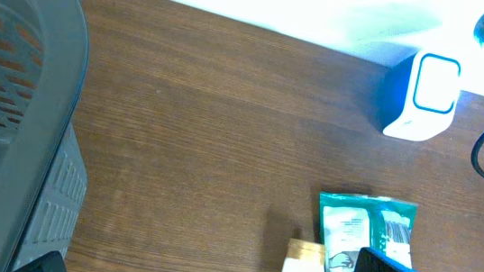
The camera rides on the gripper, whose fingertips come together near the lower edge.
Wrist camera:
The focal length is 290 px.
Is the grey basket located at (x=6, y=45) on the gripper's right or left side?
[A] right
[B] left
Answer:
B
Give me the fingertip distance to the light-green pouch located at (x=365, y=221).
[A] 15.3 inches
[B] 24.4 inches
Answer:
A
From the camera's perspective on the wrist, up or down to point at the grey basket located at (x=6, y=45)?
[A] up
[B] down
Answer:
A
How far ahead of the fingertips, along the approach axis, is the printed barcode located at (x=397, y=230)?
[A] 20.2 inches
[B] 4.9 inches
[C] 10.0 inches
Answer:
C
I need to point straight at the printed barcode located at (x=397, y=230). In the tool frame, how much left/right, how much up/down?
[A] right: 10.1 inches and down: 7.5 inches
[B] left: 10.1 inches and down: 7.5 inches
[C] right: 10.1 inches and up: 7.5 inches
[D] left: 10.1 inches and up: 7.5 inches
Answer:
A
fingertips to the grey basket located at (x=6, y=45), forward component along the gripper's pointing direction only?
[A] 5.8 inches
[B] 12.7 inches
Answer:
A
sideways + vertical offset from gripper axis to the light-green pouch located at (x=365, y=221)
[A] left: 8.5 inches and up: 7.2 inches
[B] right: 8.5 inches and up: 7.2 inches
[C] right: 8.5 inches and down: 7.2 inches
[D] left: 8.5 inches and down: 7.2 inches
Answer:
C
